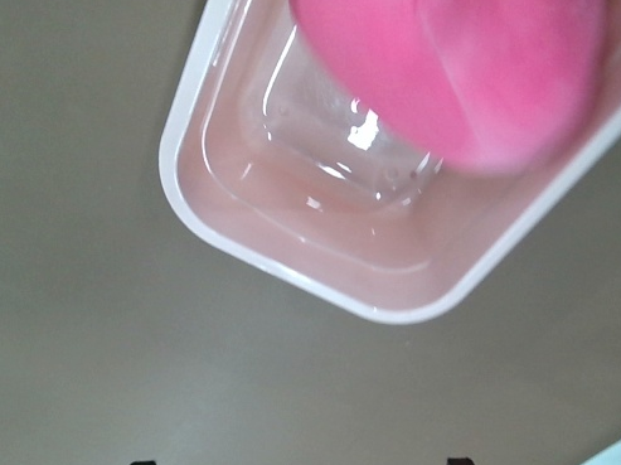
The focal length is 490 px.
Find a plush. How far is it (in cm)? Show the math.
Location: (479, 74)
Opposite edges: (338, 80), (598, 80)
Size in pixels = 598 - 338 = 260 px
Physical size ~ 14.9 cm
Distance = focal length * physical size / size in pixels = 490 * 14.9 / 260 = 28.1 cm
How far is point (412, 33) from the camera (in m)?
0.253
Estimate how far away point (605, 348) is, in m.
0.572
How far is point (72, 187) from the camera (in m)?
0.487
